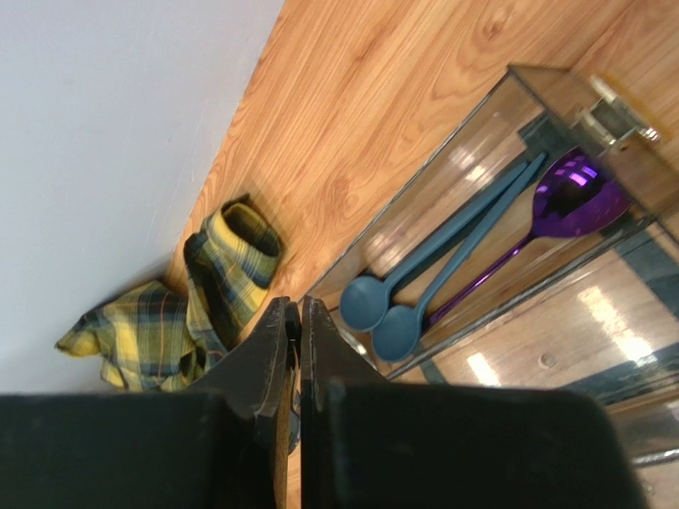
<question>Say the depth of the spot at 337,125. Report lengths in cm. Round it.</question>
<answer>35 centimetres</answer>
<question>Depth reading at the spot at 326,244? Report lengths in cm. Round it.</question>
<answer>39 centimetres</answer>
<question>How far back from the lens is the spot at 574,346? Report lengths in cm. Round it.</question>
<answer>27 centimetres</answer>
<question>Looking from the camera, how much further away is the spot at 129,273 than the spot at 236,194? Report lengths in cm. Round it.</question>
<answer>12 centimetres</answer>
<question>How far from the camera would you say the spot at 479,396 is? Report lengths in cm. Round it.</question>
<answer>3 centimetres</answer>
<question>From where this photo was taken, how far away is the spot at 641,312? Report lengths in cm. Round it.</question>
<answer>24 centimetres</answer>
